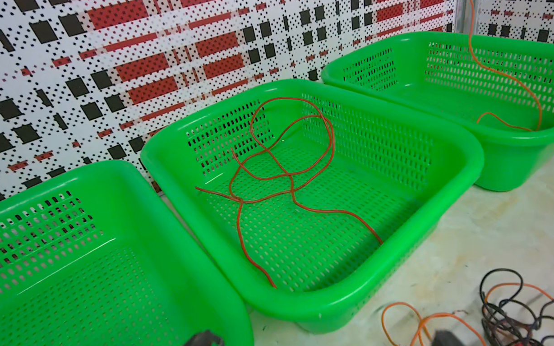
What's the z-distance of the surface at [235, 315] from the camera?
Answer: approximately 0.199 m
For this image, is the camera closer to the surface at [396, 7] or not, when compared with the surface at [551, 232]?
Answer: no
What depth does the camera see the surface at [395, 244] at?
Answer: approximately 0.207 m
